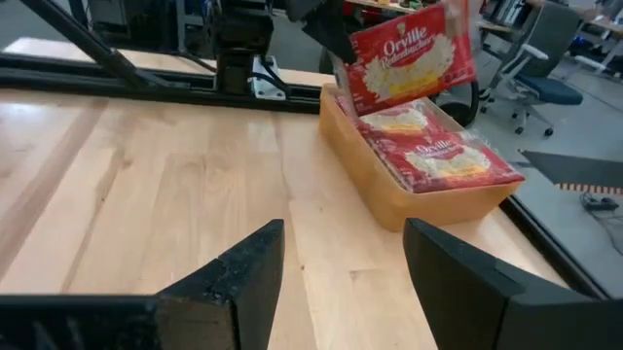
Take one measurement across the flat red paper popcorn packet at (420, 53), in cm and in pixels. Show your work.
True size ≈ 14.4 cm
Edge pixels: (343, 77), (469, 38)
Size in the image = √((469 - 343)² + (77 - 38)²) = 132 px
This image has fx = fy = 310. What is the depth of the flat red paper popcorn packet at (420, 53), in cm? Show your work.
Depth = focal length · true size / size in the image = 310 · 14.4 / 132 = 33.8 cm
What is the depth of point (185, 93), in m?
0.465
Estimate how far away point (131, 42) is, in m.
2.260
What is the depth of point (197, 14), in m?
2.456
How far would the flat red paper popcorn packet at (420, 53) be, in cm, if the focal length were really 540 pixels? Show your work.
Depth = focal length · true size / size in the image = 540 · 14.4 / 132 = 58.9 cm
